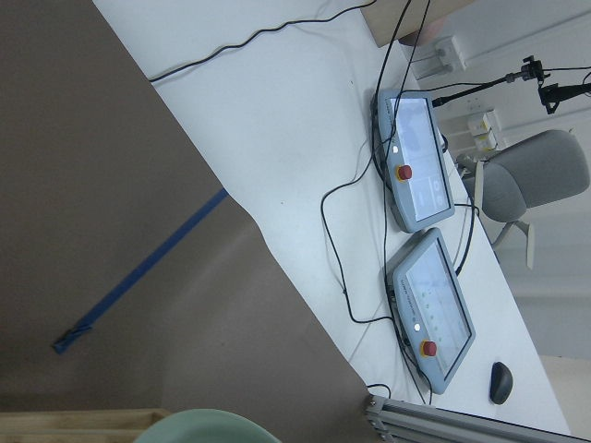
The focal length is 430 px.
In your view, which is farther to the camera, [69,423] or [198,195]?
[198,195]

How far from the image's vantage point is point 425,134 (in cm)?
95.7

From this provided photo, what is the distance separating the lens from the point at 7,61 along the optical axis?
339 mm

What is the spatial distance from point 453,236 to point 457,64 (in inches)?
57.91

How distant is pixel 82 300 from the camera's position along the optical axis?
359 mm

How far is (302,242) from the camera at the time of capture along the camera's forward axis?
2.280ft

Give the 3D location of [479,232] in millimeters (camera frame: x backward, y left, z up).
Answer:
(-1180, -504, -22)

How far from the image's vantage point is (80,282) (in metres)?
0.360

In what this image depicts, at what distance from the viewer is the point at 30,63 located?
0.350 m

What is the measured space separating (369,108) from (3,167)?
2.254 ft

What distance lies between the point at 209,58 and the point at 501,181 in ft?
4.775

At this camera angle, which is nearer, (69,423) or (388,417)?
(69,423)

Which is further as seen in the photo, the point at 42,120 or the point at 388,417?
the point at 388,417

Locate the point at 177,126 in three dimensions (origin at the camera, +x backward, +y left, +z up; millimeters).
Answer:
(-438, 120, 99)

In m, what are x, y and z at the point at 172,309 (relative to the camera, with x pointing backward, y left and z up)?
(-0.414, 0.119, -0.083)

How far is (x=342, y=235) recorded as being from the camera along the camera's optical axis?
0.765 metres

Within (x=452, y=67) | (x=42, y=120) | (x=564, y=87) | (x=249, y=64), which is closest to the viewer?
(x=42, y=120)

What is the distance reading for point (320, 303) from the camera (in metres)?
0.710

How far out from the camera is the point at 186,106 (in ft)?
1.876

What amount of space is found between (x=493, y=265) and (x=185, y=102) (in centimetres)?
100.1

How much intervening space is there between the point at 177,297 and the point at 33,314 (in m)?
0.124

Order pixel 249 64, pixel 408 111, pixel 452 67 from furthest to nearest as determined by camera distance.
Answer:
pixel 452 67 > pixel 408 111 > pixel 249 64

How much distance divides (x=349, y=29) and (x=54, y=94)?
0.647m
